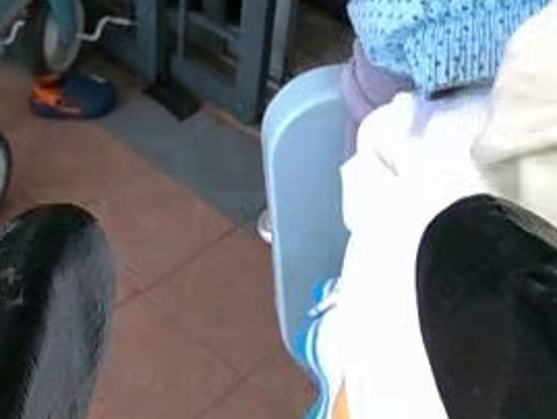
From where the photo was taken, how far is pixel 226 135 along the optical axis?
134.2 cm

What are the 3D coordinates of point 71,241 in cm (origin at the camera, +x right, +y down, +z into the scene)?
(-2.1, 0.3, 8.5)

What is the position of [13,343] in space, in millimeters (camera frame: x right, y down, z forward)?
(-22, 11, 67)

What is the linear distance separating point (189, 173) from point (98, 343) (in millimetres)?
1178

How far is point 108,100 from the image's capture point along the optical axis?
51.94 inches

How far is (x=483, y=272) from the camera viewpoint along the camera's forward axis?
87 mm

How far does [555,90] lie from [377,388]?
0.345ft

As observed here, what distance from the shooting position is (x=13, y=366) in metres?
0.065

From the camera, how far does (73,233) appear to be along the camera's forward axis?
0.087m

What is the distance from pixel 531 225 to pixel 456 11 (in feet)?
0.708

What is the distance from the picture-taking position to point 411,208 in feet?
0.874

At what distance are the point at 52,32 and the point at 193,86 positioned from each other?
241mm

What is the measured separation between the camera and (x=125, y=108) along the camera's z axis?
1.357 meters

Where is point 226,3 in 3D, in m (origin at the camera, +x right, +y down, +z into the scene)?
(-0.082, -0.321, 1.303)

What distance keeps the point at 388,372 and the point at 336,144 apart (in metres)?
0.158

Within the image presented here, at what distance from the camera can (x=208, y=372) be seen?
103.8cm

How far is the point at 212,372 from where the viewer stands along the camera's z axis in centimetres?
103.9
